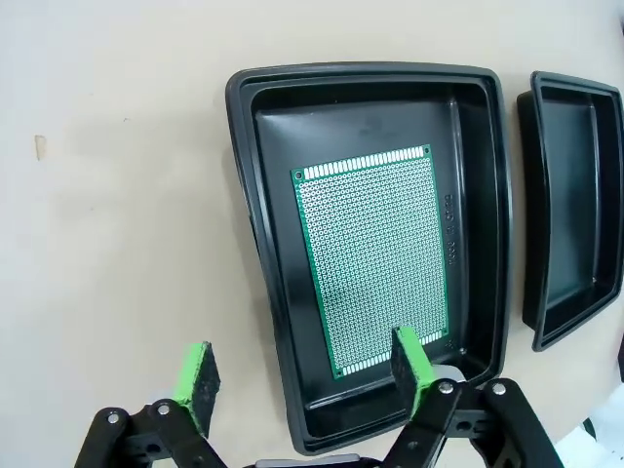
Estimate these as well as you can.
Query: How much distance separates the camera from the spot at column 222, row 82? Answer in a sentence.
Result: The range from the camera to the spot at column 222, row 82 is 148 mm.
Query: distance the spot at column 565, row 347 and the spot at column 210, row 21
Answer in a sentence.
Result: From the spot at column 565, row 347 to the spot at column 210, row 21 it is 370 mm.
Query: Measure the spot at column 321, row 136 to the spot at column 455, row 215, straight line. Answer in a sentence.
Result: The vector from the spot at column 321, row 136 to the spot at column 455, row 215 has a length of 90 mm.
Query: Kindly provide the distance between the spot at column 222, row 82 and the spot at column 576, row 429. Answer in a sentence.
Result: The direct distance between the spot at column 222, row 82 and the spot at column 576, row 429 works out to 823 mm.
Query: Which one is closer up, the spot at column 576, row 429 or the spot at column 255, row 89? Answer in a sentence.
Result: Measured from the camera, the closer of the spot at column 576, row 429 and the spot at column 255, row 89 is the spot at column 255, row 89.
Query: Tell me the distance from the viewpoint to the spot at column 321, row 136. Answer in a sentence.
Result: The range from the camera to the spot at column 321, row 136 is 162 mm.
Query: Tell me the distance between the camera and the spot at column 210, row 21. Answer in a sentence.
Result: The camera is separated from the spot at column 210, row 21 by 140 mm.
